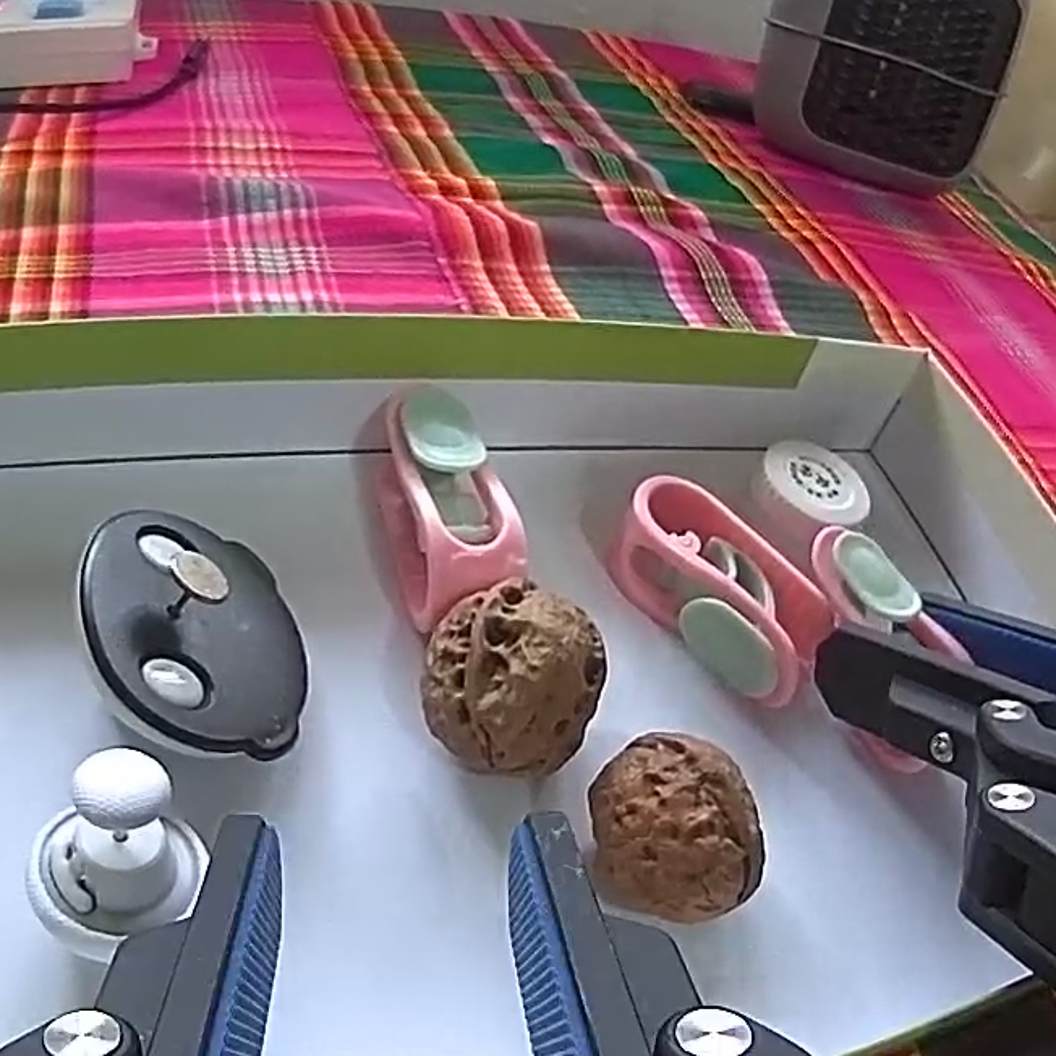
Ignore everything else; how wide is the wrinkled brown walnut at (514, 677)? -> Roughly 28 millimetres.
Between the black round lid at (216, 677) and the power strip at (63, 26), how far is it? -> Roughly 288 millimetres.
How far is the power strip from me, looking through this camera? -> Roughly 311 millimetres.
